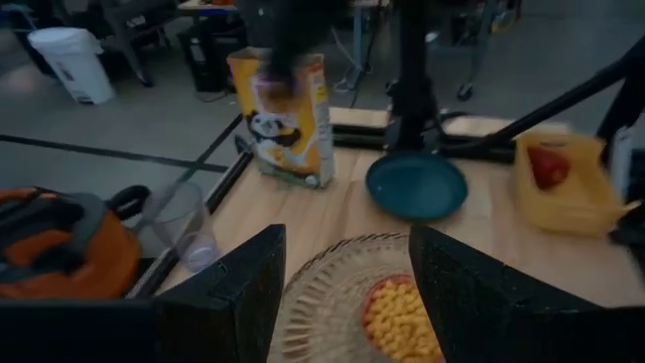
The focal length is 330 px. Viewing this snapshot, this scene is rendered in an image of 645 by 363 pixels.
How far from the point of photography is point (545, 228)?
0.555 metres

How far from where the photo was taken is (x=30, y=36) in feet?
8.823

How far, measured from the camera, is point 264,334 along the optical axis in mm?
80

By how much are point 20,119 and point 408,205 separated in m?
3.774

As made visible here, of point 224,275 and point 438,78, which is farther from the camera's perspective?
point 438,78

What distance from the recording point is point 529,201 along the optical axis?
55.3cm

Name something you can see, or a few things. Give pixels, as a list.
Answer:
- clear cup (186, 227)

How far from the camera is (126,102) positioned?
3.036 m

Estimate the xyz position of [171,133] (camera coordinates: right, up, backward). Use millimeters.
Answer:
(-1203, 400, -2559)

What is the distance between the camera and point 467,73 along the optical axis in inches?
113.93

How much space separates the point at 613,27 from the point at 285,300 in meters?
4.628

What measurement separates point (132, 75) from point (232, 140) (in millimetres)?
1969

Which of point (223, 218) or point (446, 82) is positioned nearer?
point (223, 218)

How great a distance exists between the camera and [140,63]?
324.3 cm

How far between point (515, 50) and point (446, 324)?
12.691 feet

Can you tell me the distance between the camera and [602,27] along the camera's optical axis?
136.09 inches

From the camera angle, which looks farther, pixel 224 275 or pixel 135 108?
pixel 135 108

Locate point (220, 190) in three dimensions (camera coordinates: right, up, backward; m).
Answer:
(-0.222, -0.012, -0.692)
